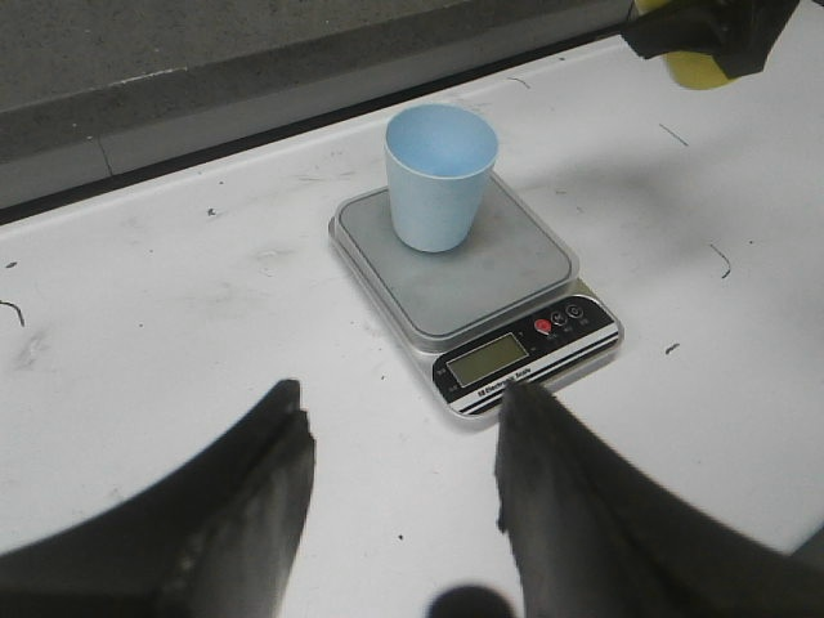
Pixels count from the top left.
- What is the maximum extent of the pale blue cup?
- about 3.9 in
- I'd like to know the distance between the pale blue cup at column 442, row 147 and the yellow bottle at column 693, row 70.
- about 6.6 in
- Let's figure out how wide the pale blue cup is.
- about 2.5 in
